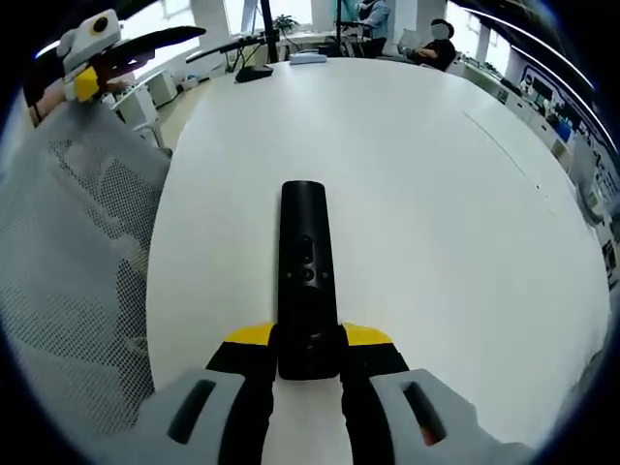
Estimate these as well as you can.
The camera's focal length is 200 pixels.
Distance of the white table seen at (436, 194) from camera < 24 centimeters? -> yes
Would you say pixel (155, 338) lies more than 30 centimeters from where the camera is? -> no
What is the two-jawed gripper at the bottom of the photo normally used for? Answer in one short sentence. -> It is used for grasping and moving objects.
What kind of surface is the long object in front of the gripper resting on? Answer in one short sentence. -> It is resting on a smooth white tabletop.
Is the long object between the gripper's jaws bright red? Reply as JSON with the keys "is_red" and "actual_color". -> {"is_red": false, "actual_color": "black"}
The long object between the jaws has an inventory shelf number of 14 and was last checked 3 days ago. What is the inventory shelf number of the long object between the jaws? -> Shelf number 14
